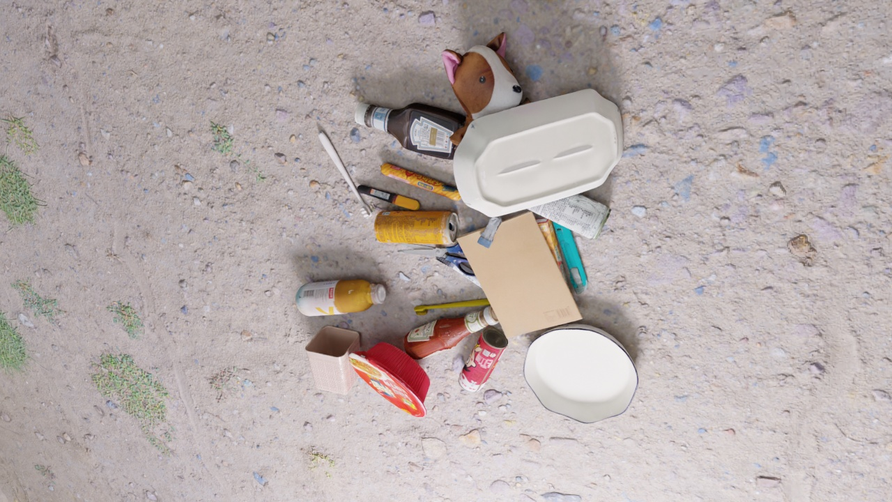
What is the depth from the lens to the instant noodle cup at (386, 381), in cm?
127.7
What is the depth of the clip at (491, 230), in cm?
106.9
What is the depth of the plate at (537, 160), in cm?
93.6
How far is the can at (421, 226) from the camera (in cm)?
113.8
